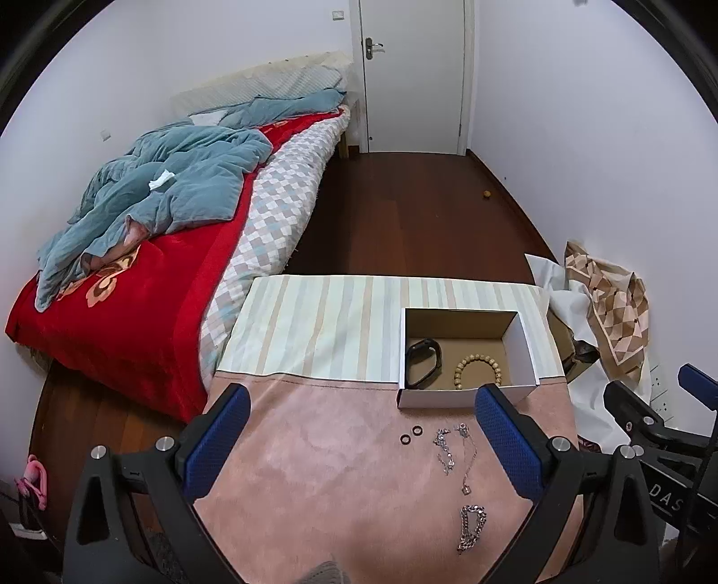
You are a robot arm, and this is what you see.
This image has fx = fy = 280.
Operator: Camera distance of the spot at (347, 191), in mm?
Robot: 1654
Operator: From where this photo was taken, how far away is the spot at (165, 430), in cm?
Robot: 72.0
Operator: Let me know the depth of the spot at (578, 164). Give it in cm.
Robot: 76.1
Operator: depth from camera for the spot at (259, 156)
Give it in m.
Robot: 0.779
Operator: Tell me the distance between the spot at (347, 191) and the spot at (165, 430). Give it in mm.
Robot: 1613
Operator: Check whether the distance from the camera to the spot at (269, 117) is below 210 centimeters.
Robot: yes
